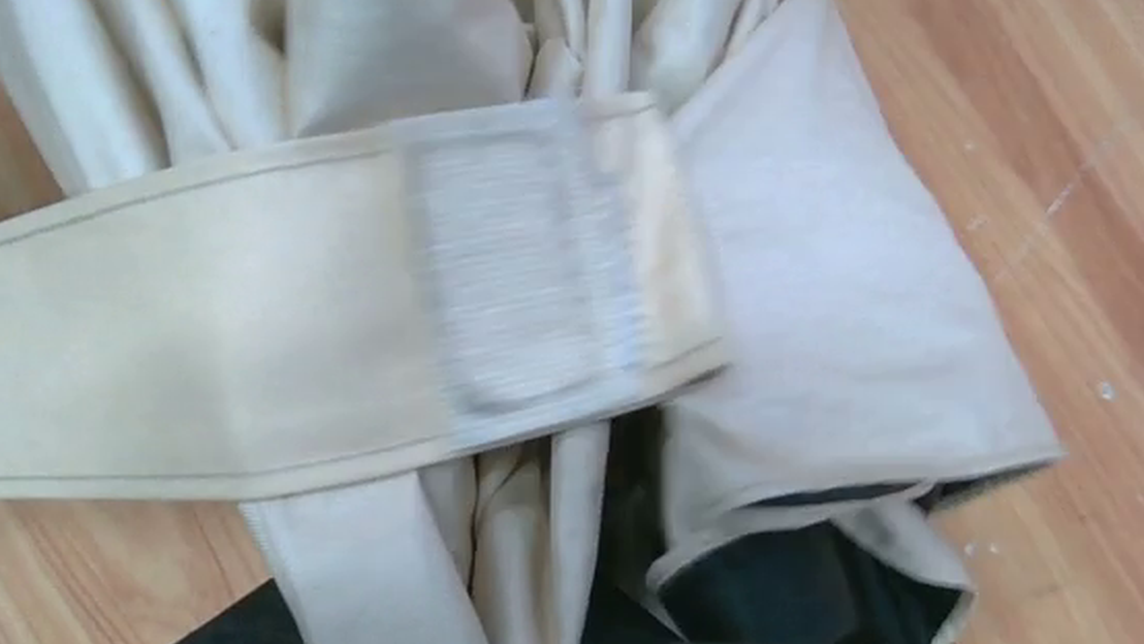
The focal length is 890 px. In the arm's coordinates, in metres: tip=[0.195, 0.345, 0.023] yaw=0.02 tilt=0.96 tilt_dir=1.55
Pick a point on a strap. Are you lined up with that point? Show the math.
Strap: at (329, 310)
Going straight down, the gripper lands at: (463, 521)
Error right in the picture: about -0.012 m
Error up in the picture: about 0.020 m
Picture right, in the arm's axes = (cos(yaw), sin(yaw)) = (cos(0.02), sin(0.02)) = (1.000, 0.020)
Picture up, in the arm's axes = (-sin(yaw), cos(yaw)) = (-0.020, 1.000)
Move = error right * picture right + error up * picture up = -0.012 * (1.000, 0.020) + 0.020 * (-0.020, 1.000) = (-0.012, 0.020) m
Target = tip + move = (0.195, 0.345) + (-0.012, 0.020) = (0.183, 0.365) m
Distance to move = sqrt((-0.012)^2 + 0.020^2) = 0.023 m
Lined up (within 0.02 m)? 0.023 >= 0.02, so no
